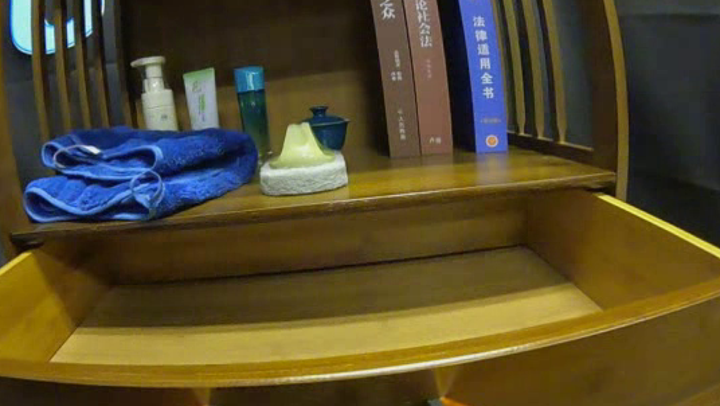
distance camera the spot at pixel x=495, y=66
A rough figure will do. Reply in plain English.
Seen from the camera, the spot at pixel x=495, y=66 lies at a depth of 46 cm.
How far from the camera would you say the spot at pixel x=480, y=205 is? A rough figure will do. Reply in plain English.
The estimated depth of the spot at pixel x=480, y=205 from the camera is 43 cm.
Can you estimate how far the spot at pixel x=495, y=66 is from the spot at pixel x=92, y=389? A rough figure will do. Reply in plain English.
Between the spot at pixel x=92, y=389 and the spot at pixel x=495, y=66, the distance is 49 cm.
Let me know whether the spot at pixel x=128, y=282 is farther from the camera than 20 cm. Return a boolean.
true
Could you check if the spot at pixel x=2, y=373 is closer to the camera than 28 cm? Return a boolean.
true
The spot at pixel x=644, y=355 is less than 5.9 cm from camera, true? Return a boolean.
false
